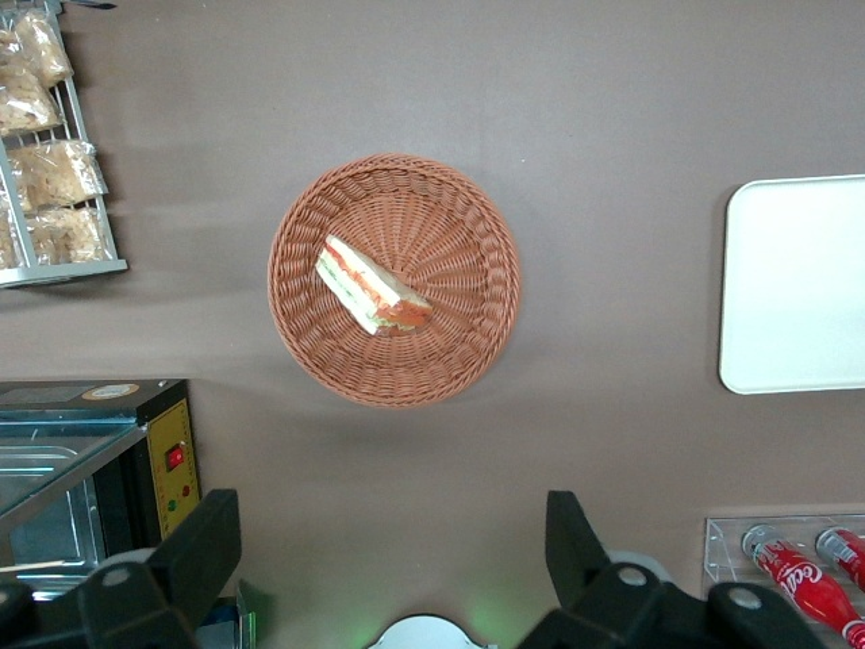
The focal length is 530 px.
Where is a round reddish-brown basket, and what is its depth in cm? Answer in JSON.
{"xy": [473, 345], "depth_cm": 64.4}
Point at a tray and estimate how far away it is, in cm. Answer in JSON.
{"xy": [798, 284], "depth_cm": 64.7}
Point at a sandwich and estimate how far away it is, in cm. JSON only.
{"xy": [371, 285], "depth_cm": 55.5}
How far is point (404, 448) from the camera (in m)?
0.70
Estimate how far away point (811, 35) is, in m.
0.60
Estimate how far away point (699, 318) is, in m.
0.66
